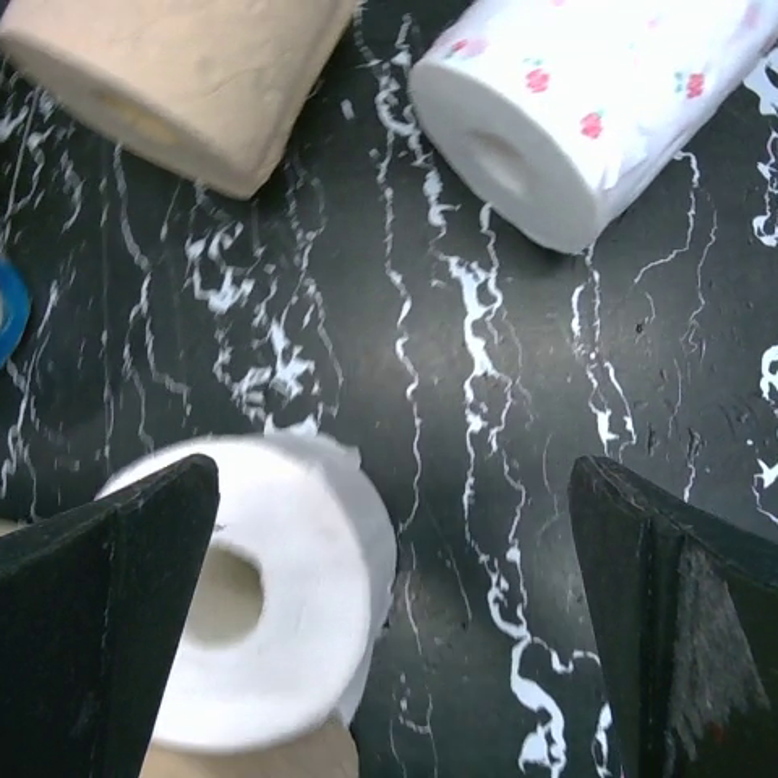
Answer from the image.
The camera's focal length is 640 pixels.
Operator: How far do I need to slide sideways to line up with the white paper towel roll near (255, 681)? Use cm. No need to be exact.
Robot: 5 cm to the left
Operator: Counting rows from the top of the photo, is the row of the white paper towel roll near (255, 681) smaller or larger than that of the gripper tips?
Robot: Larger
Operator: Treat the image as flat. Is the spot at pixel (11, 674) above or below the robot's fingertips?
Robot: Below
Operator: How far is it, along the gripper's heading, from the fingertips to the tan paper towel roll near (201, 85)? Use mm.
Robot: 168 mm
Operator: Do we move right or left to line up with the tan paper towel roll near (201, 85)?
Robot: Left
